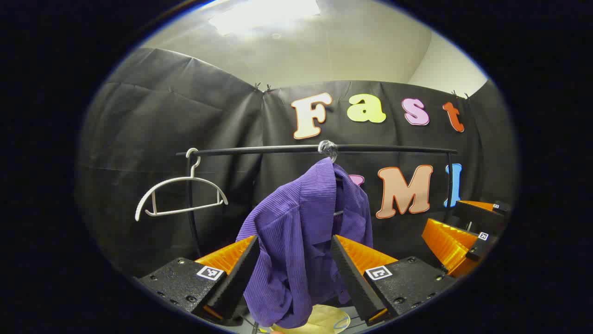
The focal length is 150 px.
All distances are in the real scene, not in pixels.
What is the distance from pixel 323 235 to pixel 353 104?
77.4 cm

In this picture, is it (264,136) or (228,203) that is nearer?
(228,203)

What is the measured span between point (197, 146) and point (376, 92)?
999 millimetres

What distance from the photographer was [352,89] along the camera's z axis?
0.73m

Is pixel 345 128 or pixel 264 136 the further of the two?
pixel 264 136

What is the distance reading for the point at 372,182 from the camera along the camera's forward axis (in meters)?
0.62

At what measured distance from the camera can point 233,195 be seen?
0.70 meters

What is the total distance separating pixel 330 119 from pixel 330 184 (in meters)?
0.64

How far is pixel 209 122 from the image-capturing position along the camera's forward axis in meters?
0.59

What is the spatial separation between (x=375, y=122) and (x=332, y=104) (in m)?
0.27

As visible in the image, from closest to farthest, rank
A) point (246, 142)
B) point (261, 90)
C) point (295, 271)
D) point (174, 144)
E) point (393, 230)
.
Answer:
point (295, 271)
point (174, 144)
point (393, 230)
point (246, 142)
point (261, 90)

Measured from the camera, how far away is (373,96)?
2.175 ft

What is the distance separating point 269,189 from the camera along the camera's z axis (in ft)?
2.72

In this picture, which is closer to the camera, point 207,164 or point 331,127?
point 207,164

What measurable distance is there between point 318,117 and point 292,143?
0.751ft

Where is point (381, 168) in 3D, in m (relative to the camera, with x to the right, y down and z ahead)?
(0.401, -0.010, 0.611)

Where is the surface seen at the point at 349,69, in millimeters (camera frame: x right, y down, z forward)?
(569, -1215, 1162)

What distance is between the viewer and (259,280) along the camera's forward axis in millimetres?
135

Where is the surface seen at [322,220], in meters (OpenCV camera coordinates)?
(0.043, 0.092, 0.226)

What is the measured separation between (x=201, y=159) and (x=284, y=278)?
60.0 cm

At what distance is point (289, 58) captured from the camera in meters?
1.26

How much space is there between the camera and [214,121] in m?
0.62

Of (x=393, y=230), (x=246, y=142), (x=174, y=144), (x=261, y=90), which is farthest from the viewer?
(x=261, y=90)
